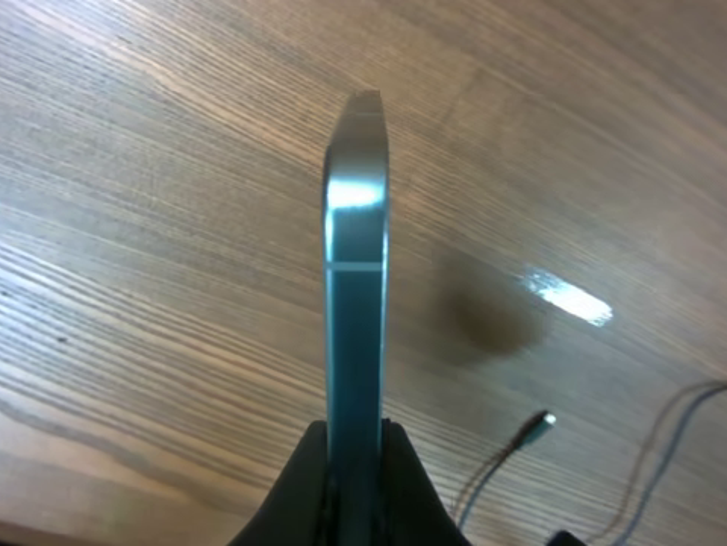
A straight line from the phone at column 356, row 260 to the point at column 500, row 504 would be forty-three centimetres long.
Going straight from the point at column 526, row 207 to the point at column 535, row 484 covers twenty-five centimetres.
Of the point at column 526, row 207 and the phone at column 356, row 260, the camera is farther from the point at column 526, row 207.
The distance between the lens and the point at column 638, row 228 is thirty-five centimetres.
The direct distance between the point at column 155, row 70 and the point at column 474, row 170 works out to twenty centimetres.
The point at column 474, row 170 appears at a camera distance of thirty-two centimetres.
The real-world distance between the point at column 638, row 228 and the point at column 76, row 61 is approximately thirty-seven centimetres.
